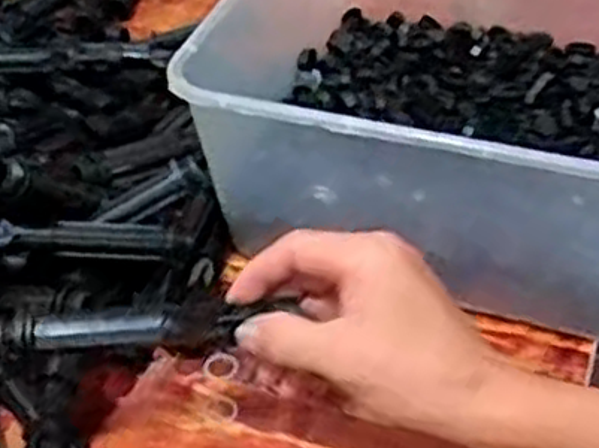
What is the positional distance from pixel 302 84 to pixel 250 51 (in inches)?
2.93

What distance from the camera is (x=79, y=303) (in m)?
0.538

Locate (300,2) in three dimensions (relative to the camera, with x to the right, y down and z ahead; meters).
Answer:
(0.001, -0.172, 0.763)

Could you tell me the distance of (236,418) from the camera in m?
0.535

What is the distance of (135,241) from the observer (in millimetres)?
561

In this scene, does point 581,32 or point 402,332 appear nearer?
point 402,332

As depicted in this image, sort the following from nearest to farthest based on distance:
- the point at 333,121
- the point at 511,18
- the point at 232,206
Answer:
the point at 333,121, the point at 232,206, the point at 511,18

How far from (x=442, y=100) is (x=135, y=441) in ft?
1.108

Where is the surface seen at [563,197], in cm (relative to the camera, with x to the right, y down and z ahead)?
(13.1, -1.3, 48.8)

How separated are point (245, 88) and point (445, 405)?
387mm

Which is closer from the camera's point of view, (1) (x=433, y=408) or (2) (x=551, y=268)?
(1) (x=433, y=408)

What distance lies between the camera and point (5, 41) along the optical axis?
30.37 inches

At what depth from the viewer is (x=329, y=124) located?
1.659 feet

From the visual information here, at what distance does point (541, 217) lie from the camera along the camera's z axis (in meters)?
0.504

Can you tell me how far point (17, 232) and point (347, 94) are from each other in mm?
260

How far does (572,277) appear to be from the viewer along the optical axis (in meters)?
0.531

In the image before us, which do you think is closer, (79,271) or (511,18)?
(79,271)

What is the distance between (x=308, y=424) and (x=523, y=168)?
0.178 metres

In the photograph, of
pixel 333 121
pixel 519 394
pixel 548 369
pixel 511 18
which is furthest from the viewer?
pixel 511 18

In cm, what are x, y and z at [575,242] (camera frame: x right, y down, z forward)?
(14.3, 1.0, 51.0)

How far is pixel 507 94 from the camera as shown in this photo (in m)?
0.713

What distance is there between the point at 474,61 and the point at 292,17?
0.145 m

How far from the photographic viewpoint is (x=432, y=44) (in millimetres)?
747
